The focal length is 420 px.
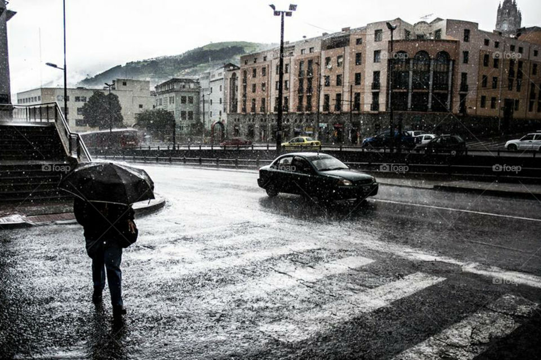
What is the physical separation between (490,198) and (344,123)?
54232 mm

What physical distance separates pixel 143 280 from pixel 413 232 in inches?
221

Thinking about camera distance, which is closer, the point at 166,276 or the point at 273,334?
the point at 273,334

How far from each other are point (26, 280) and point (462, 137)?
205 feet

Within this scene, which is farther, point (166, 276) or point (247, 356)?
point (166, 276)

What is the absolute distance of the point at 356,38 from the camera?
221 ft

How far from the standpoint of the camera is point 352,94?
2638 inches

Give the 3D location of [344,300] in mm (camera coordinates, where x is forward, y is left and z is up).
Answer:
(5230, -907, -1481)

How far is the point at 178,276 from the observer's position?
20.3 feet

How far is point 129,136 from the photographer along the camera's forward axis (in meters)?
65.1

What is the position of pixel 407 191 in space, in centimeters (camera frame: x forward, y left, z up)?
(1636, -529, -46)

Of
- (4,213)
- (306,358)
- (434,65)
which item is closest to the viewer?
(306,358)

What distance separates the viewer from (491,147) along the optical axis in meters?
43.8

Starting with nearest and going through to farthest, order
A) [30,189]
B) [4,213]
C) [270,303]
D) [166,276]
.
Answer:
[270,303], [166,276], [4,213], [30,189]

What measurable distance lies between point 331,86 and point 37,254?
67.2m

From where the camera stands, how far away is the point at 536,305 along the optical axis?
5.02m

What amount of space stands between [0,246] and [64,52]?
29.9 meters

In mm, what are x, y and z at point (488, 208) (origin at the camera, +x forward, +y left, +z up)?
(12281, -6308, -816)

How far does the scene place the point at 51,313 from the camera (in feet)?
16.0

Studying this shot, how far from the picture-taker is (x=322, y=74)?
240 feet

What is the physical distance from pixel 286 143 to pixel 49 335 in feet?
144

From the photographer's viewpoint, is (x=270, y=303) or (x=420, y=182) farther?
(x=420, y=182)

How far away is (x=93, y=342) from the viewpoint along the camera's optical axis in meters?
4.17
